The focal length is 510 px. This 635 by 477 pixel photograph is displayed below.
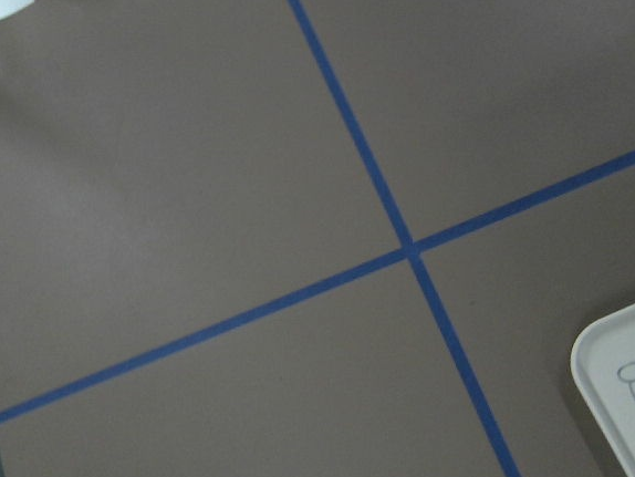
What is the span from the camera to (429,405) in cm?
36.3

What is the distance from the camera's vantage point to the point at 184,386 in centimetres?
40.0

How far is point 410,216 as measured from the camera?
14.99 inches

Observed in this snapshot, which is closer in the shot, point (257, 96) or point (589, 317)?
point (589, 317)

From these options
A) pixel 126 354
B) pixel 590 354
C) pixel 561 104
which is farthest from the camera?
pixel 126 354

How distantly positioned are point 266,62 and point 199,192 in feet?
0.386

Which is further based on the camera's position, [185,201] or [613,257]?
[185,201]

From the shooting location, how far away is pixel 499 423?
35.2cm

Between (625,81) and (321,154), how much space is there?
22.1 cm

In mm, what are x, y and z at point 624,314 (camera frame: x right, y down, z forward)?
(204, 51, 341)

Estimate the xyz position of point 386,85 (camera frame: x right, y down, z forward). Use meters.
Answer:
(0.053, -0.117, 0.397)

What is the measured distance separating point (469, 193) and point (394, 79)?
0.345 feet

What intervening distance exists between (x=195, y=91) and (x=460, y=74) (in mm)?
213

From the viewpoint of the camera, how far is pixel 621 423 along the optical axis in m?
0.333

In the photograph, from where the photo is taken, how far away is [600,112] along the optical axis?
1.190 feet

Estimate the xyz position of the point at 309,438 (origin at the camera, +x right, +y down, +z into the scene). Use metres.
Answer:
(-0.006, 0.148, 0.377)

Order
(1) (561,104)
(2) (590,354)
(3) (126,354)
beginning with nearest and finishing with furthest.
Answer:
(2) (590,354) < (1) (561,104) < (3) (126,354)

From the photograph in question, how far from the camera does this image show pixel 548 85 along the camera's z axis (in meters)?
0.372

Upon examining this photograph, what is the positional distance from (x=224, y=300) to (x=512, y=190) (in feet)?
0.757

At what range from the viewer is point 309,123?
1.331 ft

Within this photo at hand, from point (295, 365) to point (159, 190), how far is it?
0.593 feet

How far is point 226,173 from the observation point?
0.415 meters
